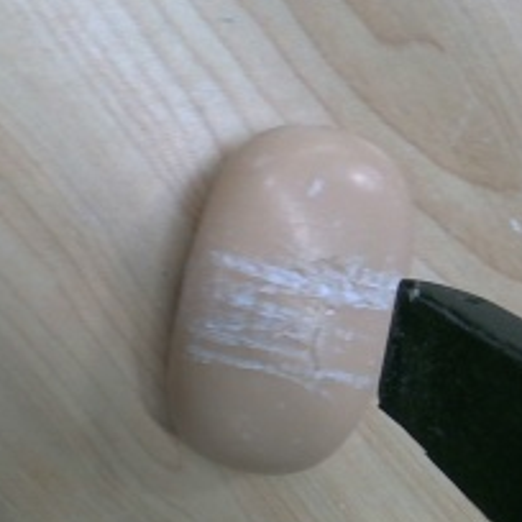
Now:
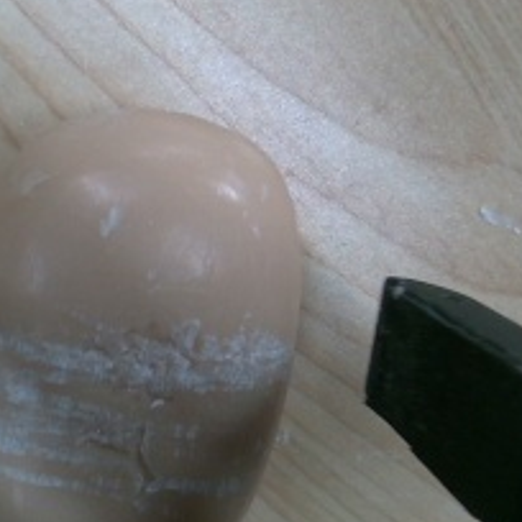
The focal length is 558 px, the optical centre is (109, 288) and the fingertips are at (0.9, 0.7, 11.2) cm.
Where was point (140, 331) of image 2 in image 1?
[326, 260]
